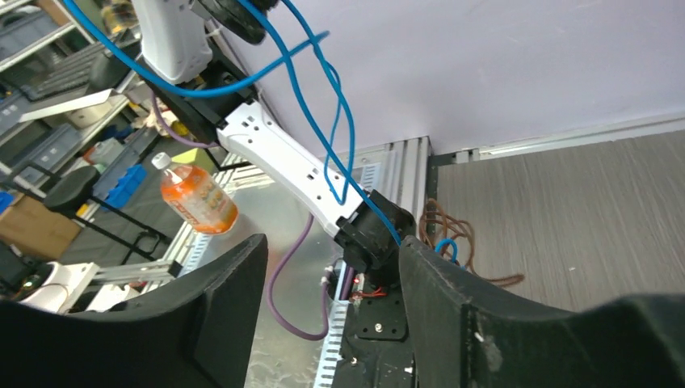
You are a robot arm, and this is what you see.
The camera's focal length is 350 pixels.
[request] Camera-to-pixel (166, 276) range, in m?
[reply] 0.704
[request] Camera-to-pixel (451, 35) range, in m?
[reply] 0.550
[request] Camera-to-pixel (355, 352) range, in m?
[reply] 0.453
[request] Camera-to-pixel (491, 123) range, in m?
[reply] 0.648
[request] Camera-to-pixel (398, 202) range, in m?
[reply] 0.609
